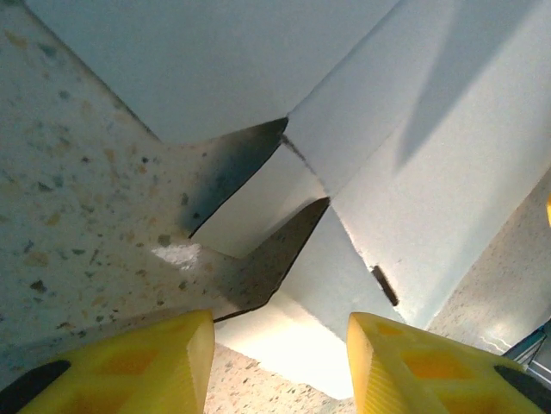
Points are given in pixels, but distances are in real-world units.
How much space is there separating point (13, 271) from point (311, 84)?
0.08 m

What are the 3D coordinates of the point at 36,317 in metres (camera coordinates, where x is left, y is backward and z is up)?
(0.053, -0.074, -0.025)

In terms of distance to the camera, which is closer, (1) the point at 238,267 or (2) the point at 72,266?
(2) the point at 72,266

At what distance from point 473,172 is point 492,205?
4.9 centimetres

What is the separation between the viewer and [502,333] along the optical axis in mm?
387

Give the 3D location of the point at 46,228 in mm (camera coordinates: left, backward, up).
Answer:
(47, -68, -5)

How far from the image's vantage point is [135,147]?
2.84 inches

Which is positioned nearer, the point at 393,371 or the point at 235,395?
the point at 393,371

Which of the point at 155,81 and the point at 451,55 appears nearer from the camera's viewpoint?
the point at 155,81

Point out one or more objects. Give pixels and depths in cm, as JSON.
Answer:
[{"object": "paper box", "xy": [448, 181], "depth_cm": 15.7}]

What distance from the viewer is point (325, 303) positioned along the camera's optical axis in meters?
0.13

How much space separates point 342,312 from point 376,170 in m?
0.06

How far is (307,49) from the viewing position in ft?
0.29

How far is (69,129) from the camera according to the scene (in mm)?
64

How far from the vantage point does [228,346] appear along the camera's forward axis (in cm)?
11.3

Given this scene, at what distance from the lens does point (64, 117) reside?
63 mm

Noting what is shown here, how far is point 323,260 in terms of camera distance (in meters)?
0.12
